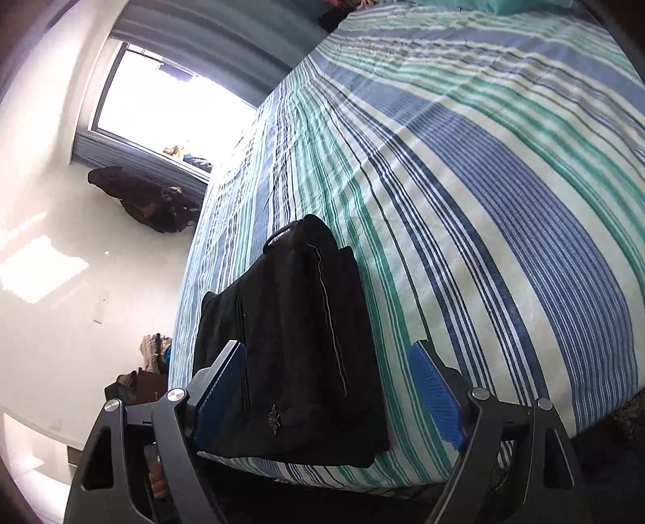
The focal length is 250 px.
How far off is the spot near (294, 343) from pixel (397, 406) in centimetres? Round it.
Answer: 8cm
Depth reading at the small silver ornament near (274, 419) in centimetres? Round it.
Answer: 16cm
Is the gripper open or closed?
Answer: The gripper is open.
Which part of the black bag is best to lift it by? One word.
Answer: Handle
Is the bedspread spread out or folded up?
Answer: The bedspread is spread out over the bed.
